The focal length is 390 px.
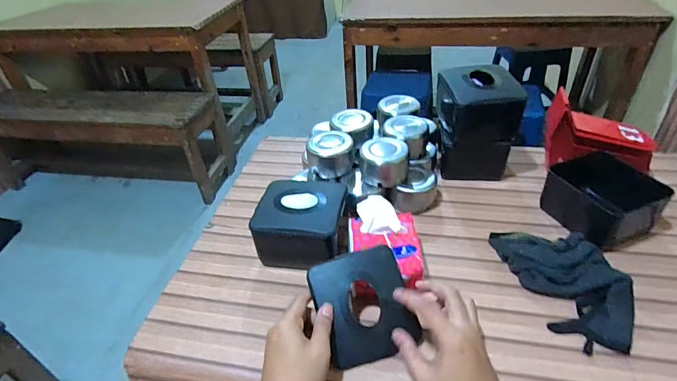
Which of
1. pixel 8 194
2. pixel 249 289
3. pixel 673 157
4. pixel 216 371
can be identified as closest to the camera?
pixel 216 371

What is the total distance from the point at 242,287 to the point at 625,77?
5.557 ft

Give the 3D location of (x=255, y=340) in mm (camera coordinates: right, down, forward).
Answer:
(-107, 193, 503)

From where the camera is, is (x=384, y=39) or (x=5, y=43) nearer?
(x=384, y=39)

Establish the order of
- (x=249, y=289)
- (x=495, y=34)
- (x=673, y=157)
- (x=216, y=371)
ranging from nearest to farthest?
1. (x=216, y=371)
2. (x=249, y=289)
3. (x=673, y=157)
4. (x=495, y=34)

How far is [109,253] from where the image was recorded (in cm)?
180.2

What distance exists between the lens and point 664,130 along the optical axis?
4.512 ft

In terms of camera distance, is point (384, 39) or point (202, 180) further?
point (202, 180)

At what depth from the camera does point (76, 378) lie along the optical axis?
1366 millimetres

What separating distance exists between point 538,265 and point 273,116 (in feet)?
7.46

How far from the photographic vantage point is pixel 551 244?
21.36 inches

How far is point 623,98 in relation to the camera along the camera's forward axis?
1566mm

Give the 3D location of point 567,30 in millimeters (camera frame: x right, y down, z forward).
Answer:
(824, -578, 1407)

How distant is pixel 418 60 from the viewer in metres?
2.18

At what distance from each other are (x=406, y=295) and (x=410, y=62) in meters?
1.96

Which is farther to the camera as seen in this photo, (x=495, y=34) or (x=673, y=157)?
(x=495, y=34)

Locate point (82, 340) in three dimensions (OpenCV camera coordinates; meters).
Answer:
(-1.012, 0.592, 1.541)

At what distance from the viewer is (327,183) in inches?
26.48

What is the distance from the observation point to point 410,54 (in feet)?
7.08

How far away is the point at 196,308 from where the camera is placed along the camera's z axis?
545mm

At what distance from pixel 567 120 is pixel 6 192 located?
2.62 m

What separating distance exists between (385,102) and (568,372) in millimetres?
534

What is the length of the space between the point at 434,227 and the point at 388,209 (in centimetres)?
12.9
